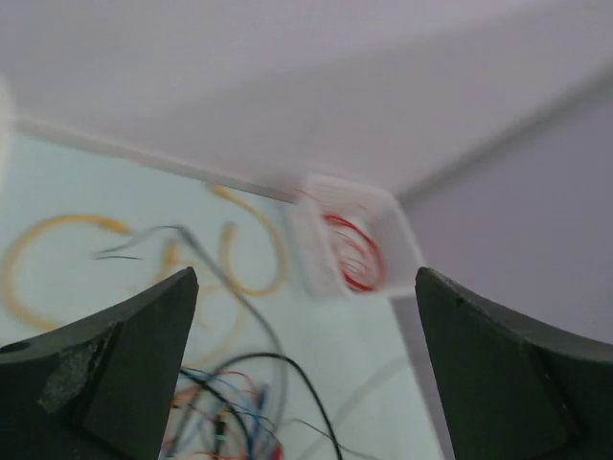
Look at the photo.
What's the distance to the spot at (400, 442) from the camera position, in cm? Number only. 72.4
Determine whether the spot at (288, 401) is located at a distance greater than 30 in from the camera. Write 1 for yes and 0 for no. 0
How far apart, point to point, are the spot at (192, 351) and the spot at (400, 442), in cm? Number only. 46.9
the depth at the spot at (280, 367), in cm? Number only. 60.4
